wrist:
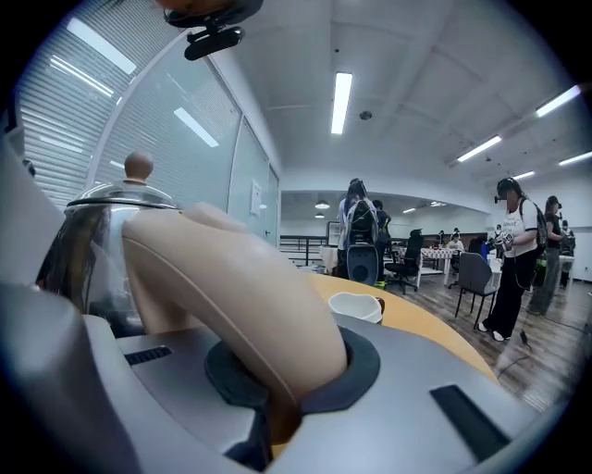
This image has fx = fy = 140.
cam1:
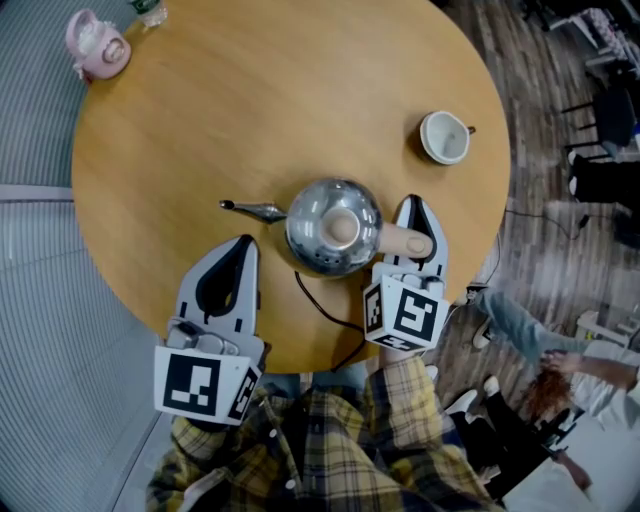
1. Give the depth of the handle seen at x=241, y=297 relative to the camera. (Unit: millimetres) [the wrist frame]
65
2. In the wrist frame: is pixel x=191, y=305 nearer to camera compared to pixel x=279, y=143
yes
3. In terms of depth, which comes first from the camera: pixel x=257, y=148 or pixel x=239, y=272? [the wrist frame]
pixel x=239, y=272
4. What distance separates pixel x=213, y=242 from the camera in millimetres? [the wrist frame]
70
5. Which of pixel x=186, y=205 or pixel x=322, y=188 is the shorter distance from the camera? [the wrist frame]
pixel x=186, y=205
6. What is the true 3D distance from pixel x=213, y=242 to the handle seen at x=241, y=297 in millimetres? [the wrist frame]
34
